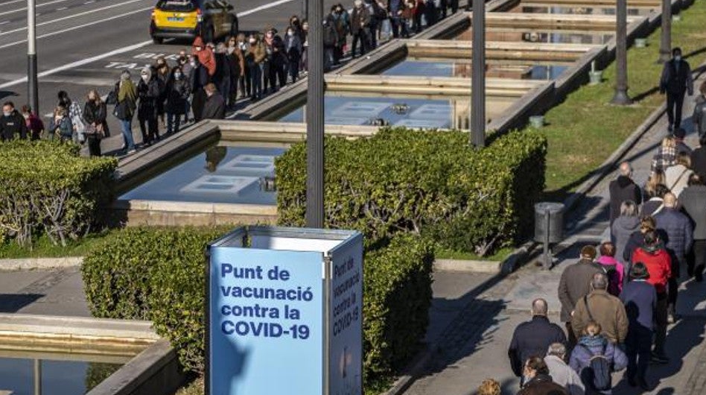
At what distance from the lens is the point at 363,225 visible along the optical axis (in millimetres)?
24989

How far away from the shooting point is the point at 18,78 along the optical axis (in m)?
44.5

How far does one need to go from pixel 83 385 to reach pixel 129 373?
0.60 meters

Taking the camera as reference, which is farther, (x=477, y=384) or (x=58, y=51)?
(x=58, y=51)

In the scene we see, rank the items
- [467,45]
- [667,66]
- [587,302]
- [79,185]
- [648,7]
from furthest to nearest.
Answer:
[648,7] → [467,45] → [667,66] → [79,185] → [587,302]

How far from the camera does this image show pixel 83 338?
64.3 ft

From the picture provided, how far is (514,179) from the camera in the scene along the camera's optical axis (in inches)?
983

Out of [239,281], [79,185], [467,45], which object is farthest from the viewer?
[467,45]

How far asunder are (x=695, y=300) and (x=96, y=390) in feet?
28.3

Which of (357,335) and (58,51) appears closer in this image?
(357,335)

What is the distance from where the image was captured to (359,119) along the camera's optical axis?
35831 millimetres

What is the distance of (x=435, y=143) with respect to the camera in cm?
2601

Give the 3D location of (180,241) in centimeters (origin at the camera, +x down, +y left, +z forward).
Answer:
(49, 189, 2024)

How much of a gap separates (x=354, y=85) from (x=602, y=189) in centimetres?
1107

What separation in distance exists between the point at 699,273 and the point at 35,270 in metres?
9.09

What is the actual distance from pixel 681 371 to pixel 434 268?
208 inches

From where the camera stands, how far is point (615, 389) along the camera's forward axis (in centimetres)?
1941

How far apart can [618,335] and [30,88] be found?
712 inches

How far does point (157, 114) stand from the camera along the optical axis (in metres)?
34.7

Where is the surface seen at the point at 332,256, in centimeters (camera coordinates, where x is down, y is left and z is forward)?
(48, 17, 1508)

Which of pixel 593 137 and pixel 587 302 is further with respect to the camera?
pixel 593 137

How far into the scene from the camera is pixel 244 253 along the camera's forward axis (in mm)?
15114

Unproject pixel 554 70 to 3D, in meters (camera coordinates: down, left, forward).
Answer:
(-3.00, -4.76, 43.48)
